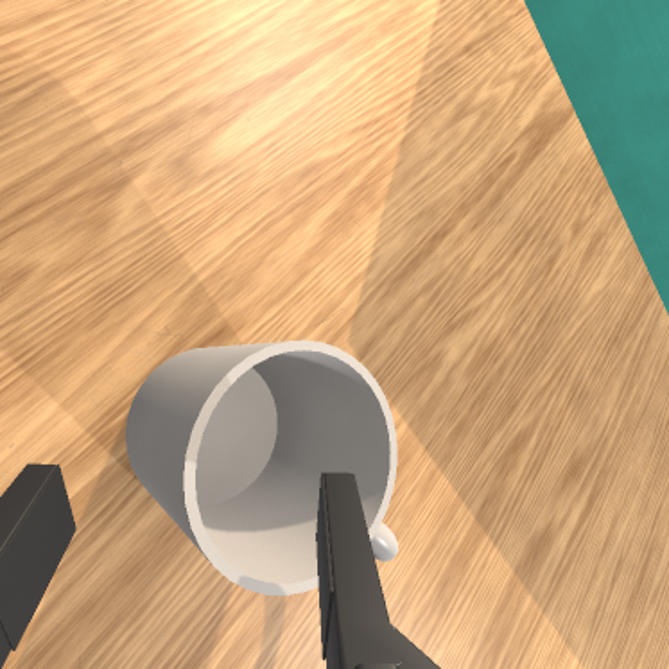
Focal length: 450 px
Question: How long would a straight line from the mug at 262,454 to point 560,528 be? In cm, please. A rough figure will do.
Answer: 25

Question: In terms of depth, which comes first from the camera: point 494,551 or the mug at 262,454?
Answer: mug at 262,454

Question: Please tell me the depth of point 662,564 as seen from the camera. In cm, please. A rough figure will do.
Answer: 43

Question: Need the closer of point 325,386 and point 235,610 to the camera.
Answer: point 325,386

